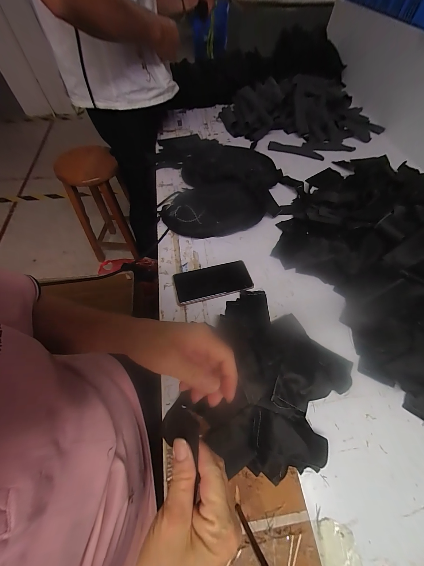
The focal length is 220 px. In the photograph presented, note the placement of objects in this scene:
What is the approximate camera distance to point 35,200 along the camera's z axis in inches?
73.10

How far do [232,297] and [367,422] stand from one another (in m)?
0.300

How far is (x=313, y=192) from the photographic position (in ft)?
2.141

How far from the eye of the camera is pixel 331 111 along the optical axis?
0.795 meters

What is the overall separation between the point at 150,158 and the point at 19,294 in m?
0.657

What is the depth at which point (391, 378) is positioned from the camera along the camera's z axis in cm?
36.3

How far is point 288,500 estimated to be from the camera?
289 millimetres

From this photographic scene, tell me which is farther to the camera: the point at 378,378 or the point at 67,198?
the point at 67,198

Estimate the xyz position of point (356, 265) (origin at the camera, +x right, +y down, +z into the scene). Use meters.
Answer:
(0.313, -0.038, 0.475)

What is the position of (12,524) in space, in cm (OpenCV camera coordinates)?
(-14.8, 17.9, 16.3)

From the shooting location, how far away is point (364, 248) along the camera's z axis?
0.482m

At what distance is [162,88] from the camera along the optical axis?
63.9 cm

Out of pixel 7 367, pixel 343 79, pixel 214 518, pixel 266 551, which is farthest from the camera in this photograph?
pixel 343 79

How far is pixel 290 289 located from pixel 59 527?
462 mm

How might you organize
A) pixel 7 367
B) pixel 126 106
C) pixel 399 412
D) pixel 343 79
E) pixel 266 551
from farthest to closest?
1. pixel 343 79
2. pixel 126 106
3. pixel 399 412
4. pixel 266 551
5. pixel 7 367

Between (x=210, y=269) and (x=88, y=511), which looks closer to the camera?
(x=88, y=511)

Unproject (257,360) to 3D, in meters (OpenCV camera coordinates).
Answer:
(0.074, 0.127, 0.359)

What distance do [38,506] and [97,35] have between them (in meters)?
0.785

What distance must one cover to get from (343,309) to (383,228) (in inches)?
8.15

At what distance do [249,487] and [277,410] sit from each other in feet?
0.339

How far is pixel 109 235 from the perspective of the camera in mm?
1610

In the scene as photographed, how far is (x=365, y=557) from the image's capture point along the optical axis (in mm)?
273
